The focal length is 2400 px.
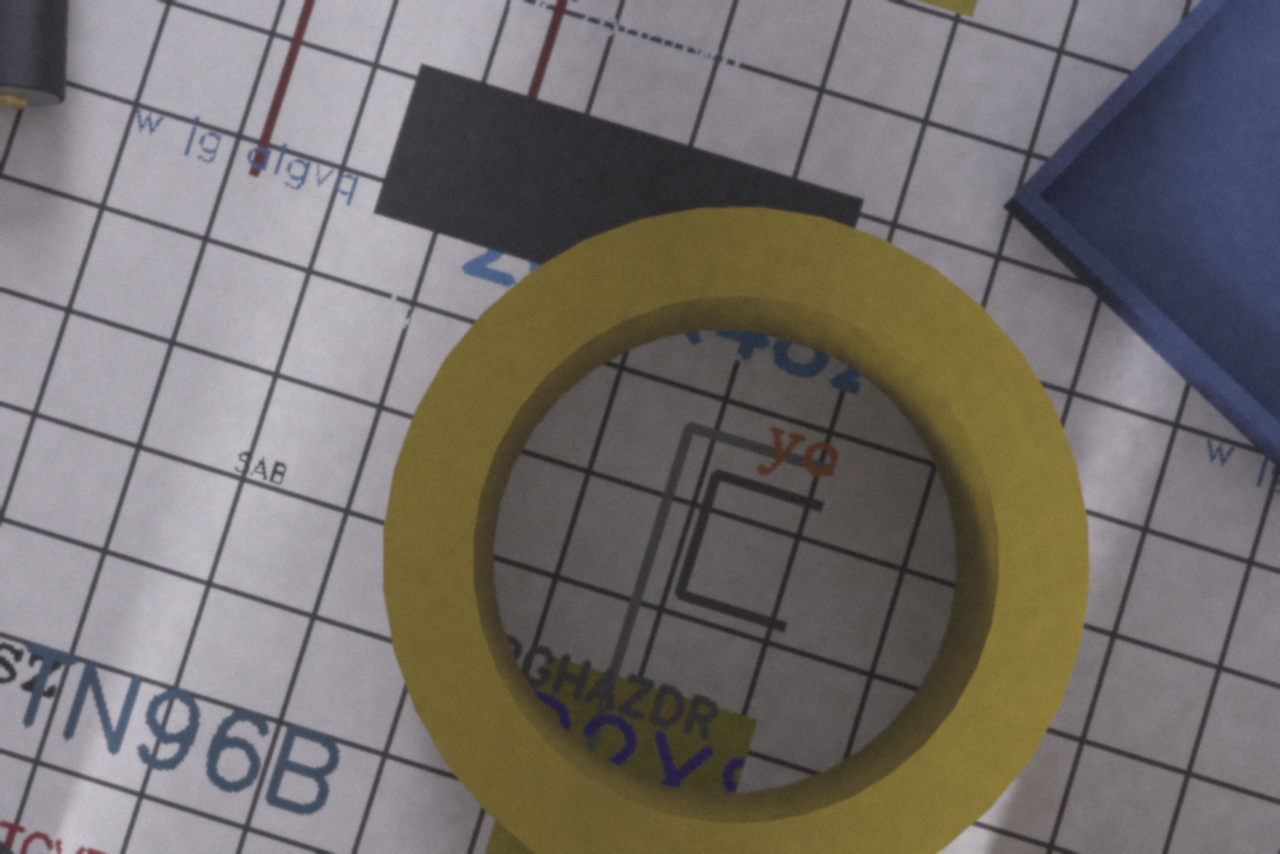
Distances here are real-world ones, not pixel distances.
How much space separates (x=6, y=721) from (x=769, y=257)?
0.149 meters

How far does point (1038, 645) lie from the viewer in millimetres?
345

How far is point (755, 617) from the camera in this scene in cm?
39.3

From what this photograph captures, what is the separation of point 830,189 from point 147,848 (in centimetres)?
15.6

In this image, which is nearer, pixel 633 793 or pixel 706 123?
pixel 633 793

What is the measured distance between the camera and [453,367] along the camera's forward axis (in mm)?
347

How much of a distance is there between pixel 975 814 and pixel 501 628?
8.6 cm

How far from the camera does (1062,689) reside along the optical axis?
34.4 centimetres

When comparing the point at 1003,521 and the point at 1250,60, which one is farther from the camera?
the point at 1250,60

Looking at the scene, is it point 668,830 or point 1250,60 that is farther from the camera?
point 1250,60

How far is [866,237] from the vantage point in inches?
13.71

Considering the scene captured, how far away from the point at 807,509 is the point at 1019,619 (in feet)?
0.190

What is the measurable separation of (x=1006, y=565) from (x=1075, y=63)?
0.098 metres

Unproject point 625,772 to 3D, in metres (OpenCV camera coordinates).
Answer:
(-0.002, 0.056, 0.387)

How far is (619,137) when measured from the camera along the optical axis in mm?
398

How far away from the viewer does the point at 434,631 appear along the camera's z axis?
1.131 feet

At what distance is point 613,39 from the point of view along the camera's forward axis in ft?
1.308

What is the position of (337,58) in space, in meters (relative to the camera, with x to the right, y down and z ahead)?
(-0.050, -0.061, 0.399)

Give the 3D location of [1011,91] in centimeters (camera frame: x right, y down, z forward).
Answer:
(6.2, -5.6, 39.8)

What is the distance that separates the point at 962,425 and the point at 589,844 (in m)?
0.081

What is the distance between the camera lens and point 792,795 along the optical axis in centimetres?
37.3
